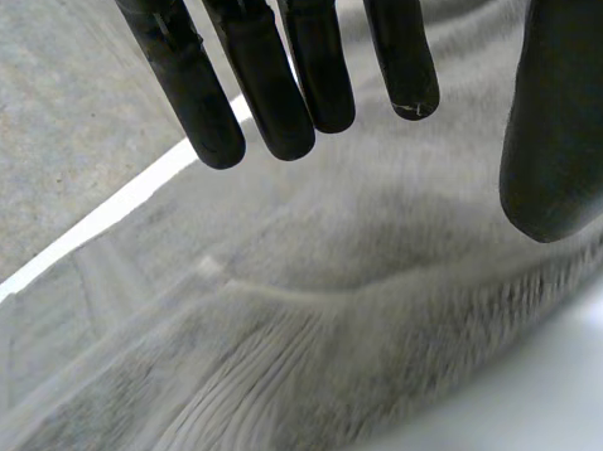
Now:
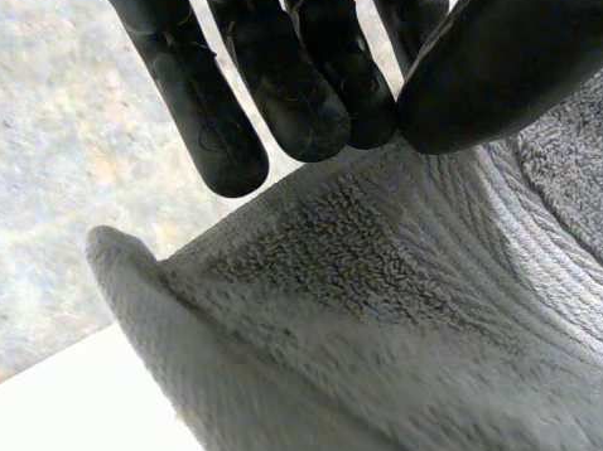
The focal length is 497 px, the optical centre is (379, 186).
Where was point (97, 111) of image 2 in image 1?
out of view
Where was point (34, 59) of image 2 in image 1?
out of view
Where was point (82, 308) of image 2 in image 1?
out of view
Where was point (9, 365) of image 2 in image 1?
out of view
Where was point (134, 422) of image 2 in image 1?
out of view
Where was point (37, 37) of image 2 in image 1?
out of view
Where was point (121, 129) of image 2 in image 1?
out of view
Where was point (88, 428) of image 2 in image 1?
out of view
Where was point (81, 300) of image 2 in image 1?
out of view
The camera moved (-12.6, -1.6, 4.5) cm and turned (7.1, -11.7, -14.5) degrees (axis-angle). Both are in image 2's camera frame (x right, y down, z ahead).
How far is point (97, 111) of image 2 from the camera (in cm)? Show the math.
Match in image 1: out of view, so can't triangulate
Estimated depth ~ 49.0 cm
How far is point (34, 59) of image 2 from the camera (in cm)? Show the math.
Match in image 1: out of view, so can't triangulate
Estimated depth ~ 46.2 cm
